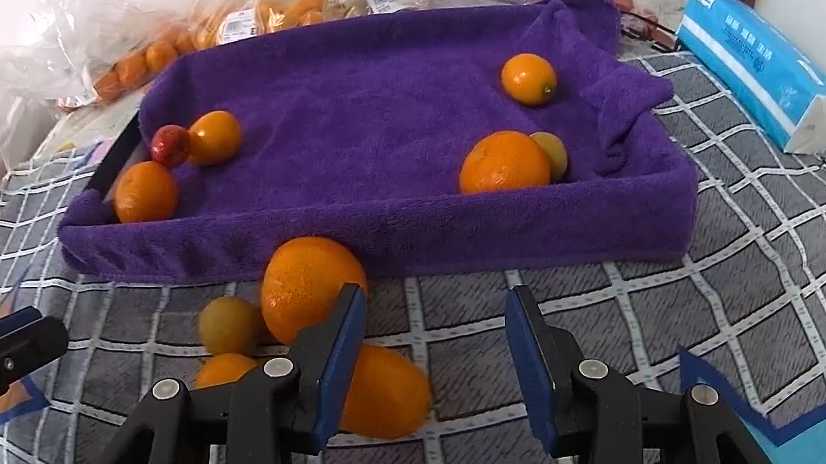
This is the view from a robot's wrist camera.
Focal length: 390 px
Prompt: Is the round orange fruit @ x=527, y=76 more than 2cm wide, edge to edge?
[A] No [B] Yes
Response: [B] Yes

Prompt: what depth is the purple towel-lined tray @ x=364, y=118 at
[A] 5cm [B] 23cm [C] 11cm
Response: [B] 23cm

